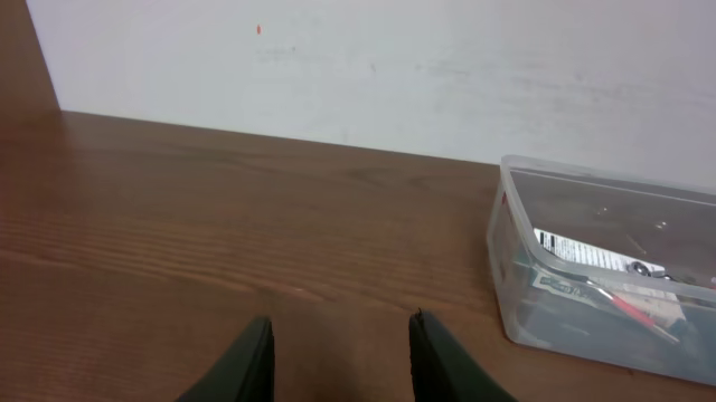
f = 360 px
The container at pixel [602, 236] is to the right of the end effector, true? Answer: Yes.
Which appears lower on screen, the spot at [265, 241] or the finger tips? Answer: The finger tips.
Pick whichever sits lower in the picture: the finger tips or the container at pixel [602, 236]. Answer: The finger tips.
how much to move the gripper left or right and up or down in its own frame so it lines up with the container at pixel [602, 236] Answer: Right 11.1 inches / down 5.8 inches.
